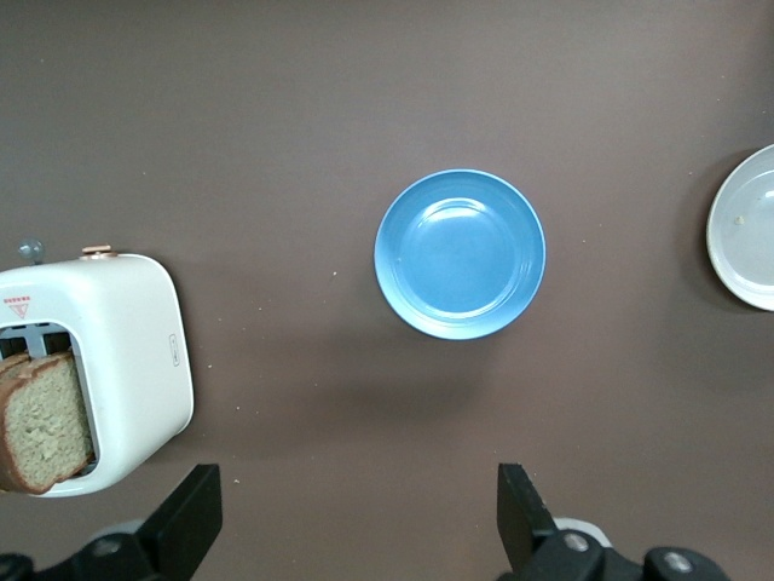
Which is at a greater distance from the camera, the bread slice at x=46, y=448 or the blue plate? -> the blue plate
Does the blue plate fit in 30 cm of space side to side? (Y/N) -> Y
Find the distance between the bread slice at x=46, y=448 and the toaster at x=105, y=305. Answer in centimetres. -> ~13.2 cm
I'd like the distance from the camera to the toaster. Answer in centimetres. -> ~43.9 cm
